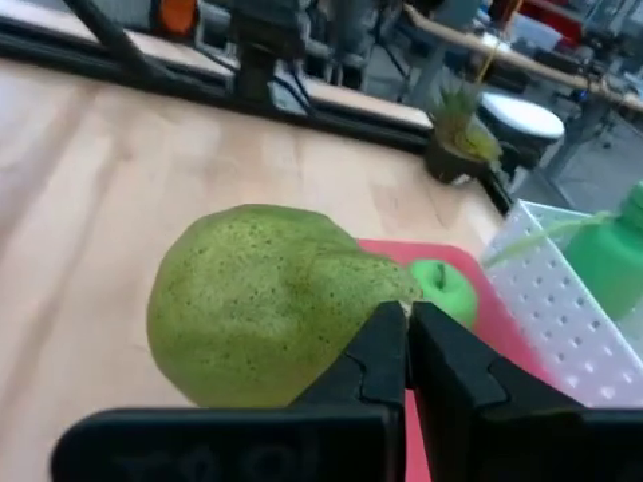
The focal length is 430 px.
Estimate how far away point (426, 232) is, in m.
0.532
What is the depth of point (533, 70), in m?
2.108
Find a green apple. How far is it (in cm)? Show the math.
Pixel: (446, 287)
Opposite edges: (410, 264), (476, 308)
Size in pixels = sqrt((476 - 410)^2 + (308 - 264)^2) = 79 px
Physical size: about 6.3 cm
Distance from the camera = focal length * physical size / size in pixels = 430 * 6.3 / 79 = 34.3 cm
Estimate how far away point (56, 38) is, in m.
0.535
